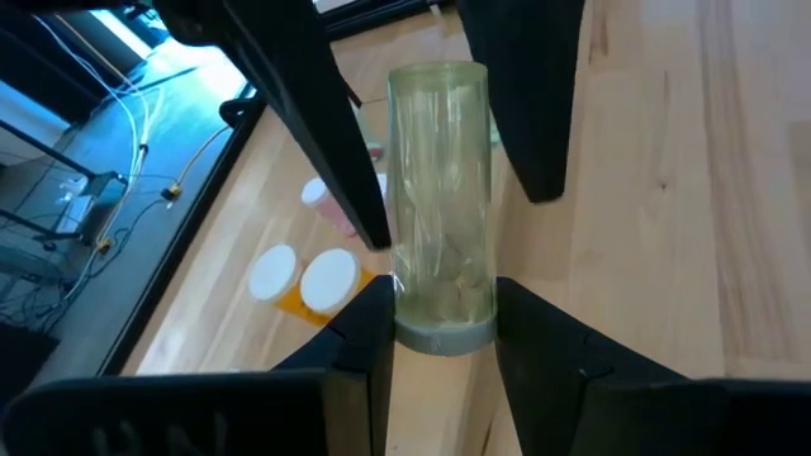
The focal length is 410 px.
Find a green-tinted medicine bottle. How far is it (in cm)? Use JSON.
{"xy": [440, 190], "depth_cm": 9.3}
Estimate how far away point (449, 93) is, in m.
0.091
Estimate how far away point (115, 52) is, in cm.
376.2
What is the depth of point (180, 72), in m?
3.694
